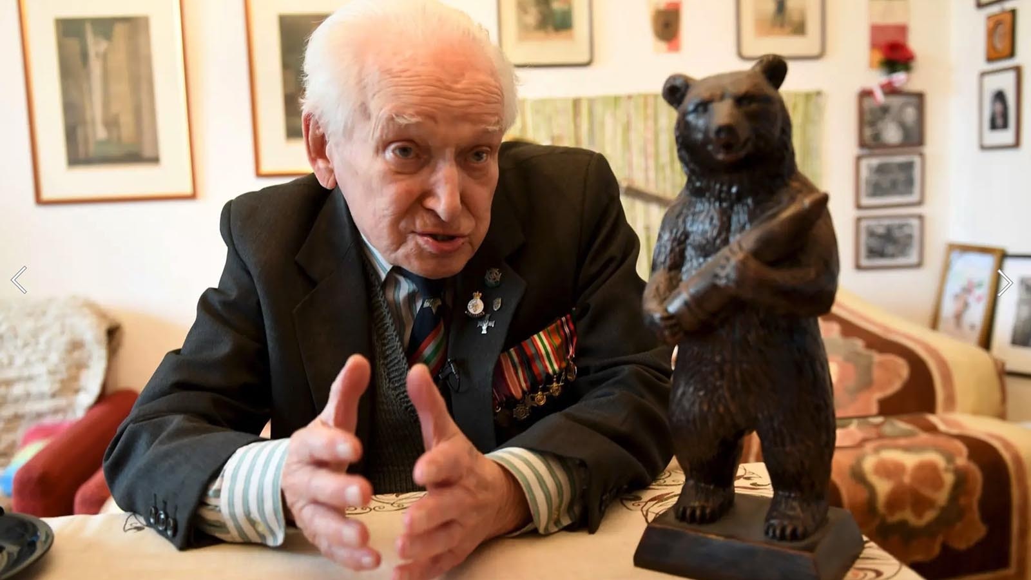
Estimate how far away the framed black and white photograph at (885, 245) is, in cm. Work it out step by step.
Endpoints: (855, 242), (923, 242)
Real span: about 24.7 cm
Span in pixels = 923 - 855 = 68 px
Focal length: about 820 px
Depth = focal length * real span / span in pixels = 820 * 24.7 / 68 = 297.9 cm
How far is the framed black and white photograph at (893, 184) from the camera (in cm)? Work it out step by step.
Endpoints: (855, 182), (923, 182)
Real span: about 24.6 cm
Span in pixels = 923 - 855 = 68 px
Depth = focal length * real span / span in pixels = 820 * 24.6 / 68 = 296.6 cm
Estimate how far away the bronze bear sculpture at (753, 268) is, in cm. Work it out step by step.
Endpoints: (777, 54), (771, 537)
Real span: about 39.6 cm
Span in pixels = sqrt((777 - 771)^2 + (537 - 54)^2) = 483 px
Depth = focal length * real span / span in pixels = 820 * 39.6 / 483 = 67.2 cm
